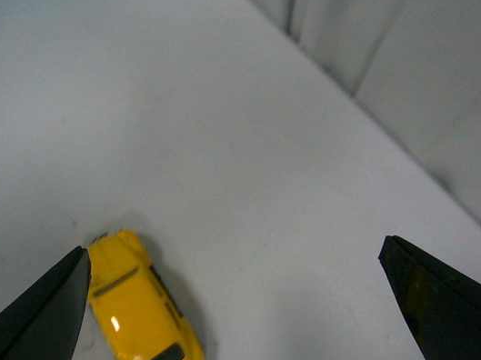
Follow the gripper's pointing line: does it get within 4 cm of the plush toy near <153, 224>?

plush toy not found

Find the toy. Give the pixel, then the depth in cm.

<141, 310>, 19.5 cm

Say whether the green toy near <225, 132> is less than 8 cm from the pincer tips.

green toy not visible

